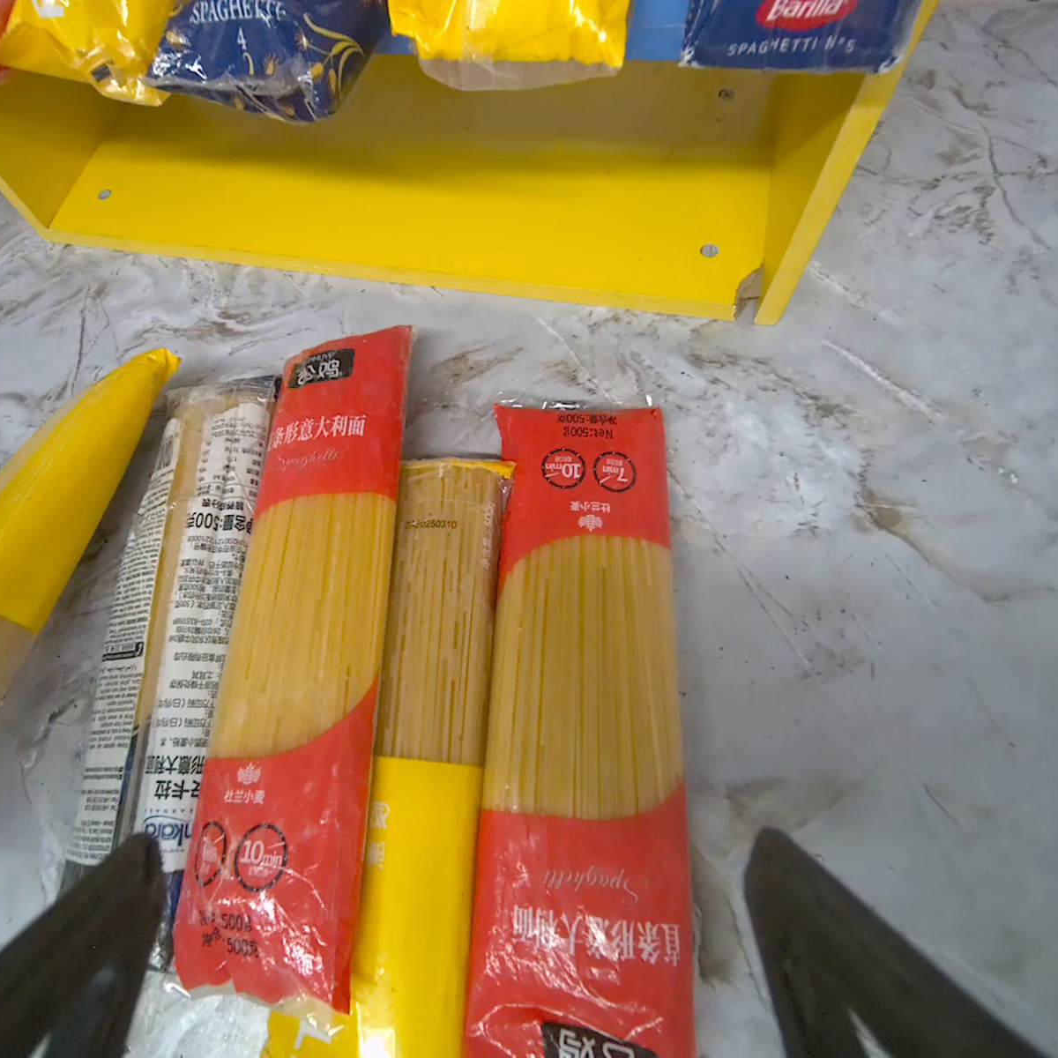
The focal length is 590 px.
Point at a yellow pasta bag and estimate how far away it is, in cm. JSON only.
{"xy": [66, 38], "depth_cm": 23.6}
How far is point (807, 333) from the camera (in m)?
0.331
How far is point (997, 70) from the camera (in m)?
0.384
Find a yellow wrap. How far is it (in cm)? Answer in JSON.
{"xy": [425, 799], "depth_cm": 24.0}
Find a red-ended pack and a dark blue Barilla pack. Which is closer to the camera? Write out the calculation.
Red-ended pack: pixel (584, 890), depth ≈ 22.0 cm
Dark blue Barilla pack: pixel (748, 34), depth ≈ 19.0 cm
Compare the depths: 19.0 < 22.0
Answer: dark blue Barilla pack
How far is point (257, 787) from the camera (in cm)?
23.2
